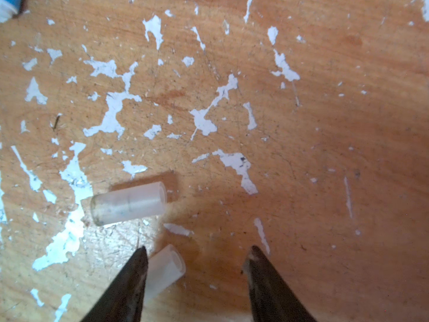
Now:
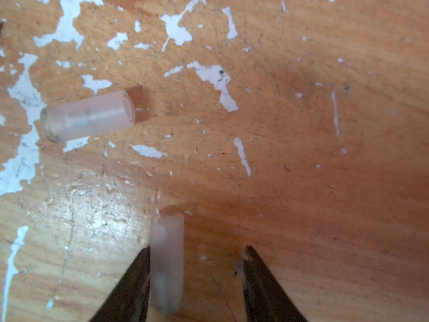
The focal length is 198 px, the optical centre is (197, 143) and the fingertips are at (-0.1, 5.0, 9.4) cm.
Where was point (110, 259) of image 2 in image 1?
out of view
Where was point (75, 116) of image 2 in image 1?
[119, 205]
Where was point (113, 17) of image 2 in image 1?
[150, 111]
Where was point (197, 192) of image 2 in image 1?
[221, 268]
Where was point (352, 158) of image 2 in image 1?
[366, 240]
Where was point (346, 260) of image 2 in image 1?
out of view
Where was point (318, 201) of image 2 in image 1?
[334, 281]
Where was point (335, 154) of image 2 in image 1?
[349, 235]
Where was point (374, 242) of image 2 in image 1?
out of view
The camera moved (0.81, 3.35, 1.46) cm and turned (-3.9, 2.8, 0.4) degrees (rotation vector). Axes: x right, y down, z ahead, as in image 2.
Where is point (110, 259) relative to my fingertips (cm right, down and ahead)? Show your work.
Match in image 1: out of view, so can't triangulate
Depth by eye ≈ 9.8 cm
Right of the camera ≈ -4.3 cm
Down from the camera ≈ 5.3 cm
Offset = (right, down, depth) − fingertips = (-4.3, 5.3, 9.8) − (-0.1, 5.0, 9.4) = (-4.2, 0.3, 0.4) cm
Would the fingertips close on that exact spot? maybe
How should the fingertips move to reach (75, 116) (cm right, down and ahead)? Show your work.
Match in image 1: (119, 205)
Lens distortion: small, but non-square pixels can throw off triangulation
Depth by eye ≈ 8.5 cm
Right of the camera = (x − centre x) × depth ÷ focal length = (75 − 197) × 8.5 ÷ 198 = -5.2 cm
Down from the camera = (y − centre y) × depth ÷ focal length = (116 − 143) × 8.5 ÷ 198 = -1.2 cm
Offset = (right, down, depth) − fingertips = (-5.2, -1.2, 8.5) − (-0.1, 5.0, 9.4) = (-5.1, -6.2, -0.9) cm
Would the fingertips close on that exact spot? no
